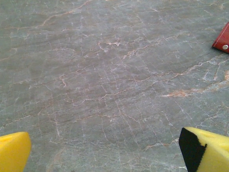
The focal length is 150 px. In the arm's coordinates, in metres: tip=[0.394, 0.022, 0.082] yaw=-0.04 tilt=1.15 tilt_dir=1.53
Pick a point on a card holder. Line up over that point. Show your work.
Card holder: at (222, 39)
Spot straight below the gripper: (105, 162)
Gap right in the picture ≈ 0.177 m
Gap up in the picture ≈ 0.156 m
Picture right, in the arm's axes = (cos(yaw), sin(yaw)) = (cos(-0.04), sin(-0.04)) = (0.999, -0.040)
Picture up, in the arm's axes = (-sin(yaw), cos(yaw)) = (0.040, 0.999)
Move = gap right * picture right + gap up * picture up = 0.177 * (0.999, -0.040) + 0.156 * (0.040, 0.999) = (0.183, 0.149) m
New position = tip + move = (0.394, 0.022) + (0.183, 0.149) = (0.577, 0.171) m
Length of the move = sqrt(0.183^2 + 0.149^2) = 0.236 m
Lined up to begin with (within 0.02 m)? 0.236 >= 0.02, so no
